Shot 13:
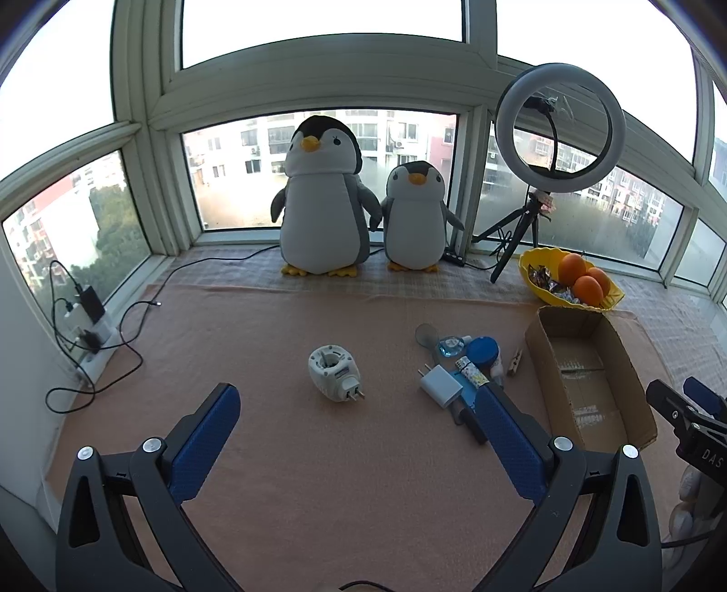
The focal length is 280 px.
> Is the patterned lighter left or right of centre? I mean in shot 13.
Right.
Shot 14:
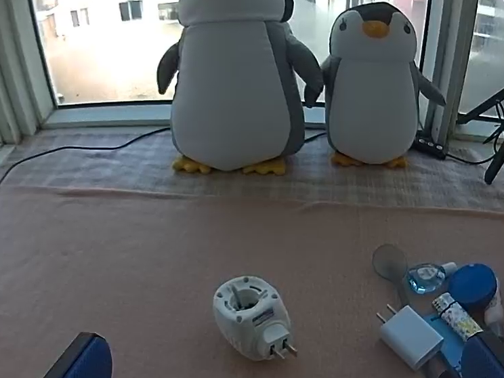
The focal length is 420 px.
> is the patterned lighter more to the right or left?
Right.
